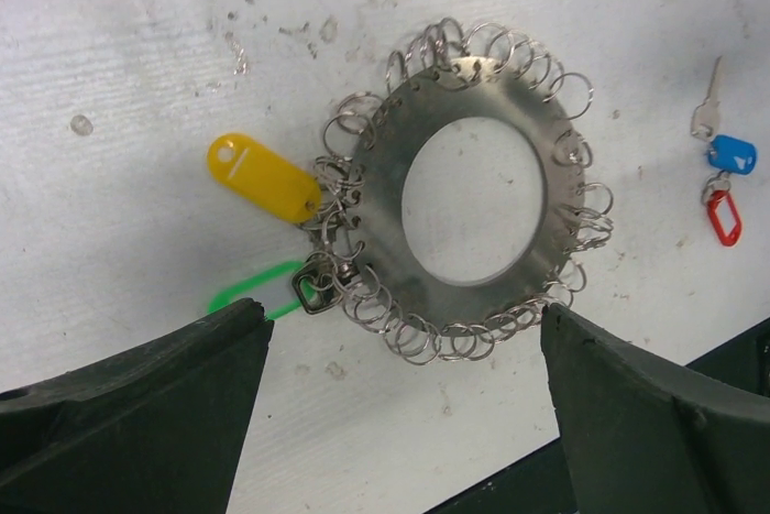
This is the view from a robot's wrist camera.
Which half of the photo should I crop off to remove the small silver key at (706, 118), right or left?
Right.
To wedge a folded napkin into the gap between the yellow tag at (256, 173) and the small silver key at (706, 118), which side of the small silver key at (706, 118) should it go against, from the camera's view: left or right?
Left.
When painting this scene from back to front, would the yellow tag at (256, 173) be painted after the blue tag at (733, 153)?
Yes.
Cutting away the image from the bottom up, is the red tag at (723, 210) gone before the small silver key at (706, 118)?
Yes.
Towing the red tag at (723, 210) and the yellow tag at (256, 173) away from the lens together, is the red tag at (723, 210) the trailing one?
No.
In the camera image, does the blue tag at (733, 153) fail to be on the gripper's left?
Yes.
